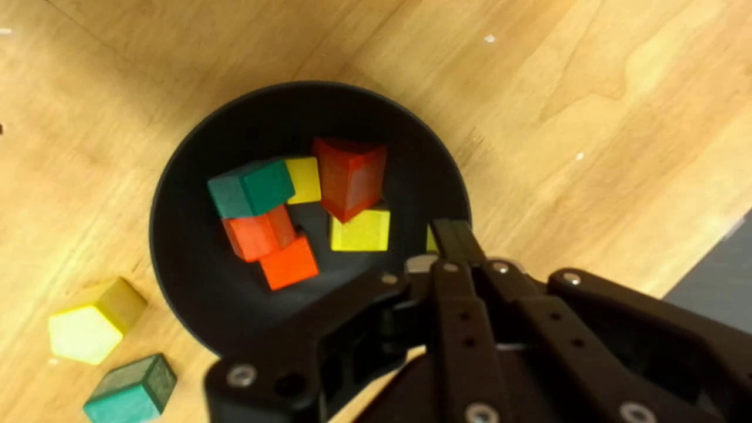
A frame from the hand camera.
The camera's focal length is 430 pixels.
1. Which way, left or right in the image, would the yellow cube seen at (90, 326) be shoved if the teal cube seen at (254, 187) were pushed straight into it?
left
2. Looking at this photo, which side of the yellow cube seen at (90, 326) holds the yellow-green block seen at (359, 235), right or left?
right
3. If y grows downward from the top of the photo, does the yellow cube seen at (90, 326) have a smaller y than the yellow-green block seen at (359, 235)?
no
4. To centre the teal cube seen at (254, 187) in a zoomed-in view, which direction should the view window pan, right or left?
left
